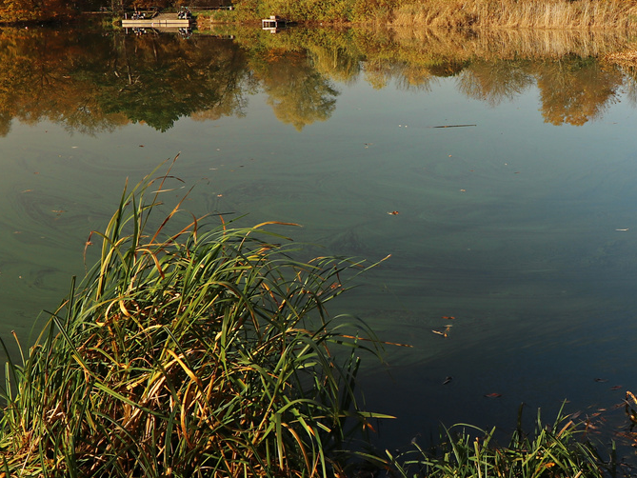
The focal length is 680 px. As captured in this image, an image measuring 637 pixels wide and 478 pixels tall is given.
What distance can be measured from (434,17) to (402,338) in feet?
94.6

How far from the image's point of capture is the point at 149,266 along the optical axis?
2922mm

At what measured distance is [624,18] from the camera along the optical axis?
23.9 meters

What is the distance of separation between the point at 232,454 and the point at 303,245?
7.74 feet

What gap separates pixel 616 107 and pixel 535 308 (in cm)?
705

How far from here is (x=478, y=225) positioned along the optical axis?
4.78m

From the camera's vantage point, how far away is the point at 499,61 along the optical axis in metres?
16.2

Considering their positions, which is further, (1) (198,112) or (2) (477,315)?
(1) (198,112)

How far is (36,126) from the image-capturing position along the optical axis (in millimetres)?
9071

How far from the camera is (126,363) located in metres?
2.15

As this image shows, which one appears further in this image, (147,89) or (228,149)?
(147,89)

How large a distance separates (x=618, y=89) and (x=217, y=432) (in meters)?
10.9

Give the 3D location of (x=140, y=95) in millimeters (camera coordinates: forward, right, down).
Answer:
(11626, -2686, -2334)

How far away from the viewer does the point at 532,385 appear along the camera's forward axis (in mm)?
2758

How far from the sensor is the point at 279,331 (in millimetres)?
2402

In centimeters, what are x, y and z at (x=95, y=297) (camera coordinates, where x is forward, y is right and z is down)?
(243, -65, 16)

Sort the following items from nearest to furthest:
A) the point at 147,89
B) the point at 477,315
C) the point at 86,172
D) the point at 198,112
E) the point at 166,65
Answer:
the point at 477,315
the point at 86,172
the point at 198,112
the point at 147,89
the point at 166,65

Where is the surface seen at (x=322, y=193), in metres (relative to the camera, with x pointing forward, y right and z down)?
(5.61, 0.06, -0.37)

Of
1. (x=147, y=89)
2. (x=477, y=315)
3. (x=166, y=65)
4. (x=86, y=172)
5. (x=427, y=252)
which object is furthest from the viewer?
(x=166, y=65)

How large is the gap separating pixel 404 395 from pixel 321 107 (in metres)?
7.76

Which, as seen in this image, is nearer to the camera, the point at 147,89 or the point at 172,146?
the point at 172,146

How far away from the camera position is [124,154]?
24.1ft

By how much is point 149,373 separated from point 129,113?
27.1 feet
